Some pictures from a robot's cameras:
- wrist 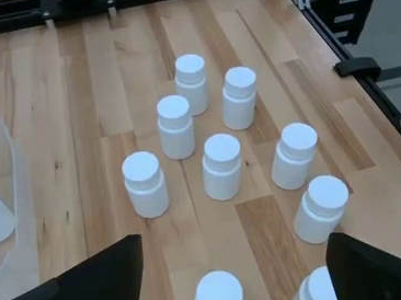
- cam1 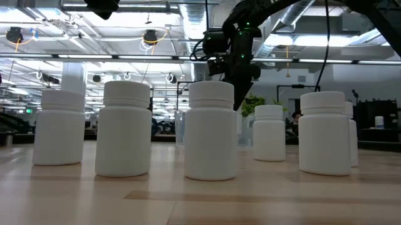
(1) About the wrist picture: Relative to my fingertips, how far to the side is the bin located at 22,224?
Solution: 8 inches to the left
